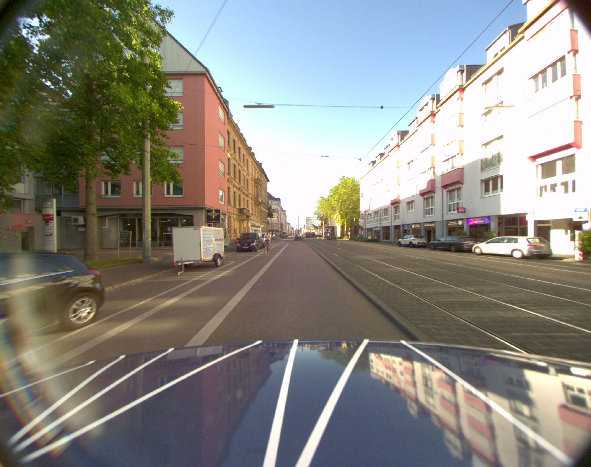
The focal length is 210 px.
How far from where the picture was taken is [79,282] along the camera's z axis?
148 inches

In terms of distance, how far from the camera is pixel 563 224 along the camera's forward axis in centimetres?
1279

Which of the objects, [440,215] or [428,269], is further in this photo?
[440,215]

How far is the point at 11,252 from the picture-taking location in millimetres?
15213

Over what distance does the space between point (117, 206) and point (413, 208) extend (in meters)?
34.9

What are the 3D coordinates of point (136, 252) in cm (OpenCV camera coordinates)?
(-1366, 143, 1774)

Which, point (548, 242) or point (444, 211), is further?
point (444, 211)

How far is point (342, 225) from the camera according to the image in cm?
6192

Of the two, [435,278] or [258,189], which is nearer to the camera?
[435,278]

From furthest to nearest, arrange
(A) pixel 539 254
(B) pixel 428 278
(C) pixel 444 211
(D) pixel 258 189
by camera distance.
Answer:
(D) pixel 258 189 > (C) pixel 444 211 > (A) pixel 539 254 > (B) pixel 428 278

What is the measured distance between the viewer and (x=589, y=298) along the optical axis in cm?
653

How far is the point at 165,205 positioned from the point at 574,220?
92.5 ft

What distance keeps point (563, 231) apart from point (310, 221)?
141 ft

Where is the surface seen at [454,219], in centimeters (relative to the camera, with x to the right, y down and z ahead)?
(1669, -177, 2198)

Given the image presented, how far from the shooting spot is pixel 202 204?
18.2 m

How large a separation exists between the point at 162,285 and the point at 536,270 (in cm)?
1956

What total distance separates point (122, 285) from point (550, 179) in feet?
85.5

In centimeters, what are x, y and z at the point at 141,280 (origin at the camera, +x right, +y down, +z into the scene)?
(-604, 172, 809)

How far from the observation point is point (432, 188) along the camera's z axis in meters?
24.5

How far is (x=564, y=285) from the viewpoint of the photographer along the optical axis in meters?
8.40

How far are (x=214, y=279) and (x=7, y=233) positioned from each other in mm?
18792

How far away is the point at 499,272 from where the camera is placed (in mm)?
11348

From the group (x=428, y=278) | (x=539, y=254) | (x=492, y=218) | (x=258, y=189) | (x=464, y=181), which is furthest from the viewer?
(x=258, y=189)
